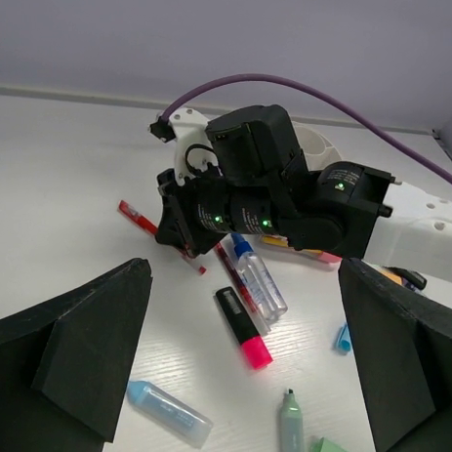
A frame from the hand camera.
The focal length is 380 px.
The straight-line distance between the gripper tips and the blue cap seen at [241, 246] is 359 mm.
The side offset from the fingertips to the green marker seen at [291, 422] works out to 41 mm right.
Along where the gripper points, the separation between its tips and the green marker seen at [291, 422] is 8 mm.
